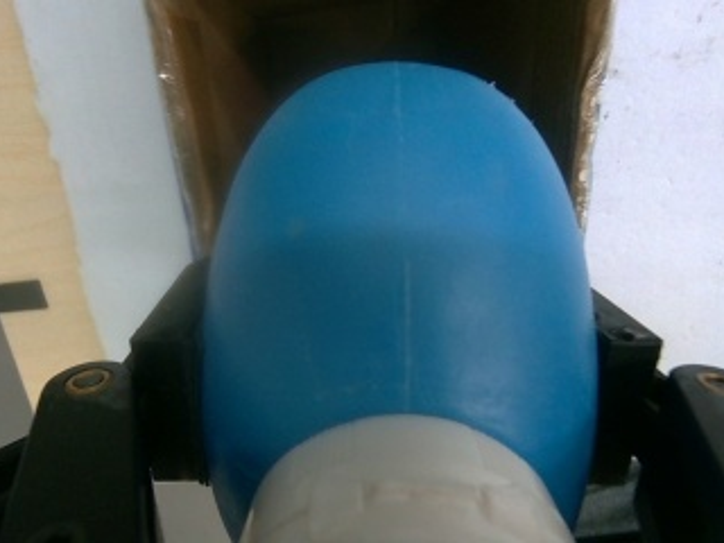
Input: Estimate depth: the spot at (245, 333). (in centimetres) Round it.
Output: 7 centimetres
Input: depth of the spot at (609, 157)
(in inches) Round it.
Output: 11 inches
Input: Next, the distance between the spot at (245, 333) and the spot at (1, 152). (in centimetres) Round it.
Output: 31 centimetres
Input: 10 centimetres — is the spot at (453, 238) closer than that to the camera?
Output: yes
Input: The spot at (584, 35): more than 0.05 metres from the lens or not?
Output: yes
